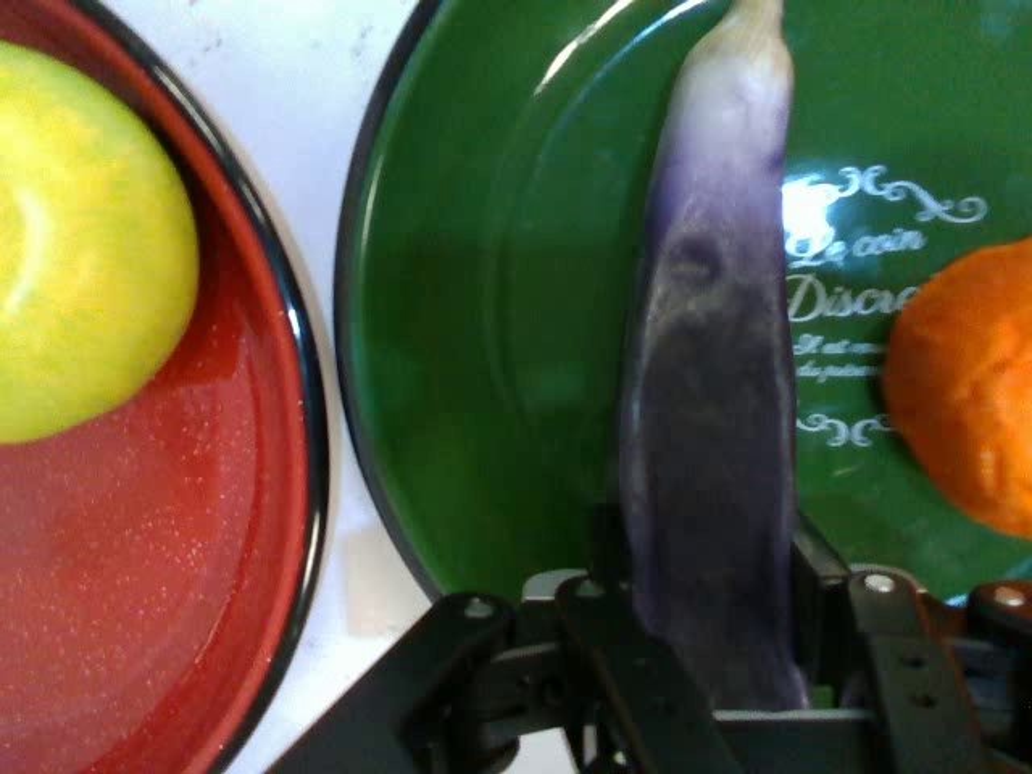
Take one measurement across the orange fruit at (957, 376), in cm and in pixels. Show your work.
Real span ~ 5.4 cm
Opposite edges: (957, 260), (957, 507)
Span in pixels = 507 - 260 = 247 px
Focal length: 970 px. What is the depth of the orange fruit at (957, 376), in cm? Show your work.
Distance from the camera = focal length * real span / span in pixels = 970 * 5.4 / 247 = 21.2 cm
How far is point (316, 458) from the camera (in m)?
0.229
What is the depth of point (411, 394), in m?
0.228
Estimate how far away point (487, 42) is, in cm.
21.0
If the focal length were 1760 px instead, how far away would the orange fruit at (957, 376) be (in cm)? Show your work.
Distance from the camera = focal length * real span / span in pixels = 1760 * 5.4 / 247 = 38.5 cm
